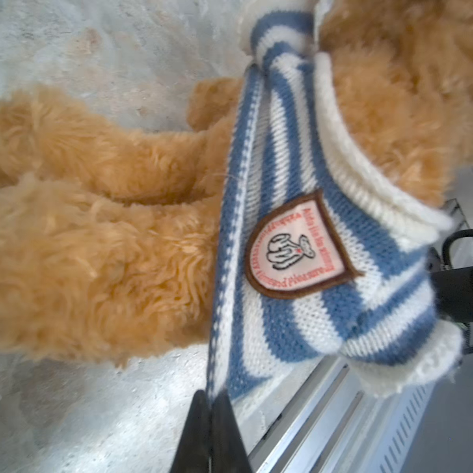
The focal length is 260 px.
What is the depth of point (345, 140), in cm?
8.6
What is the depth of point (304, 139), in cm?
9.6
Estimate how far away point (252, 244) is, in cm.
9.3
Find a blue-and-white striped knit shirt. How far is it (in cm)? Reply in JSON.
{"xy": [371, 317], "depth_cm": 9.0}
